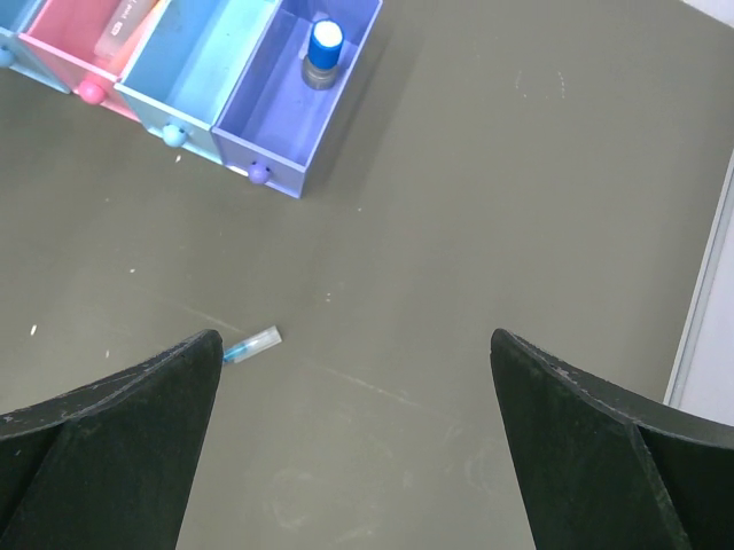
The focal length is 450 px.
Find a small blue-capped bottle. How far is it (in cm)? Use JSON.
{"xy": [327, 34], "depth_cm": 36.2}
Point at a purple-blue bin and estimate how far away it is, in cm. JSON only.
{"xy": [268, 131], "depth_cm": 41.0}
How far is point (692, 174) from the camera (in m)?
0.478
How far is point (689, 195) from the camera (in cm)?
47.5
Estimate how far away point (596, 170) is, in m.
0.461
